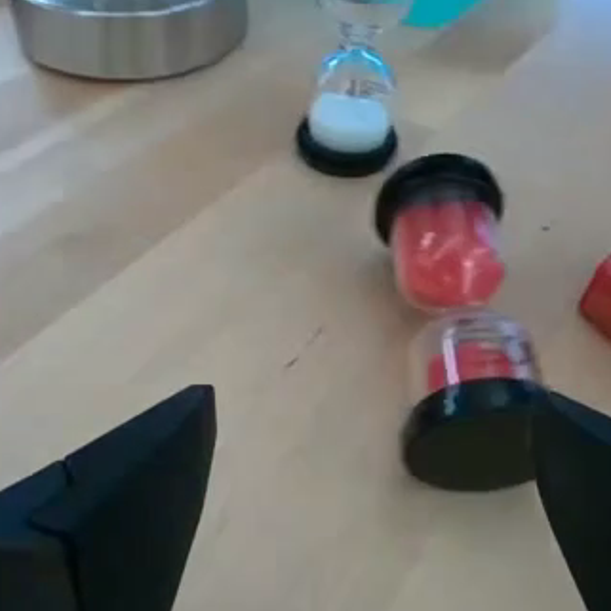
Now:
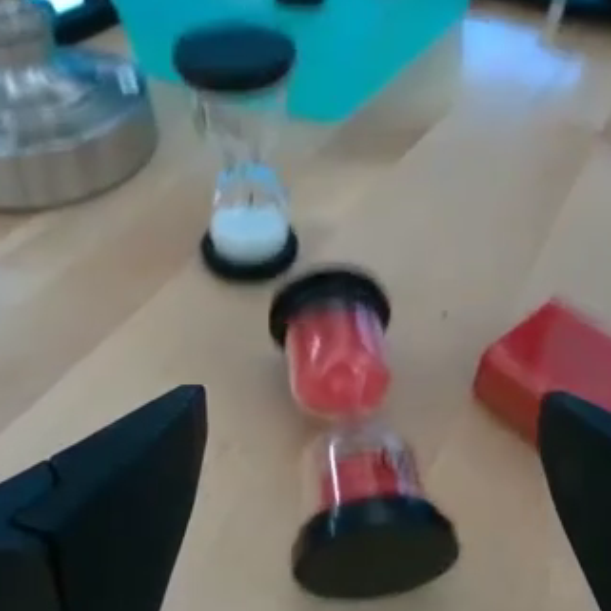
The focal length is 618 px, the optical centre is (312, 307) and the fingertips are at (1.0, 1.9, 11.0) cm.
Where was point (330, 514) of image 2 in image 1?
[446, 395]
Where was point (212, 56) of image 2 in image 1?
out of view
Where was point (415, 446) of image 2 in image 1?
[532, 337]
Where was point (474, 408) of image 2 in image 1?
[581, 321]
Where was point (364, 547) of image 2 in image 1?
[477, 432]
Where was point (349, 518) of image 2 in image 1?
[468, 398]
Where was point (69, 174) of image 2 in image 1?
[158, 48]
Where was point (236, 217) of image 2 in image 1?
[339, 104]
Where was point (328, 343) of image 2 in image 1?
[440, 234]
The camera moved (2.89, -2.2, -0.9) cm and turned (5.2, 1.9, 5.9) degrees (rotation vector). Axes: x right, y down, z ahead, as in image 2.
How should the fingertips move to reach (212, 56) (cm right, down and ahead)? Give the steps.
In image 1: out of view, so can't triangulate
Estimated depth ≈ 22.2 cm
Right of the camera = (x - centre x) * depth / focal length = (212 - 312) * 22.2 / 618 = -3.6 cm
Down from the camera = (y - centre y) * depth / focal length = (56 - 307) * 22.2 / 618 = -9.0 cm
From the fingertips = (right, down, depth) - fingertips = (-3.6, -9.0, 22.2) - (1.0, 1.9, 11.0) = (-4.6, -10.9, 11.2) cm
Would closing now pinch that exact spot? no
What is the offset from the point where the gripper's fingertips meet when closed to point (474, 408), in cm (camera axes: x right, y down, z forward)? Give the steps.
In image 1: (581, 321)
Lens distortion: small
With the camera's turn undone = (581, 321) rotated by (-5.2, -1.9, -5.9) degrees = (561, 350)
Shift in x = 561 - 474 = 87 px
Pixels from centre = 561 - 312 = 249 px
Depth = (focal length * move right - pixels from centre * move ahead) / shift = (618 * 2.89 - 249 * (-0.9)) / 87 = (1786.02 - (-224.1)) / 87 = 2010.12 / 87 = 23.1 cm
Right of the camera = (x - centre x) * depth / focal length = (474 - 312) * 23.1 / 618 = 6.1 cm
Down from the camera = (y - centre y) * depth / focal length = (408 - 307) * 23.1 / 618 = 3.8 cm
From the fingertips = (right, down, depth) - fingertips = (6.1, 3.8, 23.1) - (1.0, 1.9, 11.0) = (5.1, 1.9, 12.1) cm
Would closing now pinch that exact spot? no
